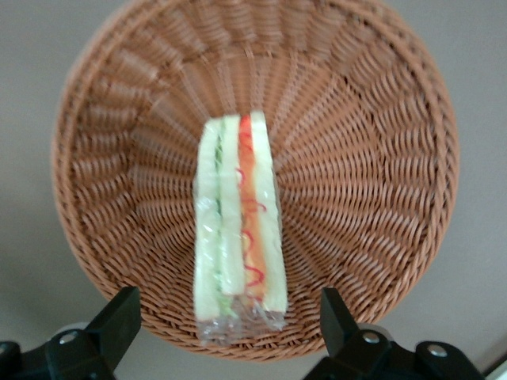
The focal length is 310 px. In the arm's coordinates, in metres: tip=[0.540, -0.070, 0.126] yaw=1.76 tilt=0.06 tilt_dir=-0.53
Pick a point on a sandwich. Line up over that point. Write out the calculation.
Sandwich: pixel (238, 230)
Spot straight below the gripper: (232, 292)
Error right in the picture ~ 0.001 m
Error up in the picture ~ 0.028 m
Picture right, in the arm's axes = (cos(yaw), sin(yaw)) = (cos(1.76), sin(1.76)) = (-0.188, 0.982)
Picture up, in the arm's axes = (-sin(yaw), cos(yaw)) = (-0.982, -0.188)
Move = error right * picture right + error up * picture up = 0.001 * (-0.188, 0.982) + 0.028 * (-0.982, -0.188) = (-0.028, -0.004) m
Target = tip + move = (0.540, -0.070) + (-0.028, -0.004) = (0.512, -0.074) m
Length of the move = sqrt((-0.028)**2 + (-0.004)**2) = 0.028 m
Lined up before moving (within 0.02 m)? 0.028 >= 0.02, so no
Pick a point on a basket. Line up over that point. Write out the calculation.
Basket: pixel (380, 182)
Spot straight below the gripper: (232, 292)
Error right in the picture ~ 0.116 m
Error up in the picture ~ 0.040 m
Picture right, in the arm's axes = (cos(yaw), sin(yaw)) = (cos(1.76), sin(1.76)) = (-0.188, 0.982)
Picture up, in the arm's axes = (-sin(yaw), cos(yaw)) = (-0.982, -0.188)
Move = error right * picture right + error up * picture up = 0.116 * (-0.188, 0.982) + 0.040 * (-0.982, -0.188) = (-0.061, 0.106) m
Target = tip + move = (0.540, -0.070) + (-0.061, 0.106) = (0.479, 0.036) m
Length of the move = sqrt((-0.061)**2 + 0.106**2) = 0.122 m
Lined up before moving (within 0.02 m)? 0.122 >= 0.02, so no
